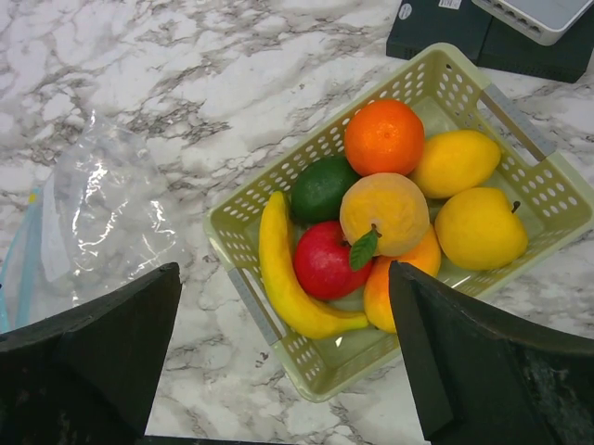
Q1. what is the distance from camera to point (171,51) minus the distance to point (352,62)
Options: 0.038 m | 0.121 m | 0.068 m | 0.215 m
A1. 0.068 m

Q2. How much distance separates the camera from point (540,152)?
Options: 0.630 m | 0.306 m
A2. 0.306 m

Q3. Could you estimate how far point (452,185) is from the camera?
Options: 0.346 m | 0.679 m | 1.333 m
A3. 0.346 m

Q4. How far away from the viewer does point (30,73) sit?
Options: 0.571 m | 0.329 m | 0.190 m
A4. 0.571 m

Q5. which is deeper point (300,170) or point (161,241)
Options: point (300,170) | point (161,241)
A5. point (161,241)

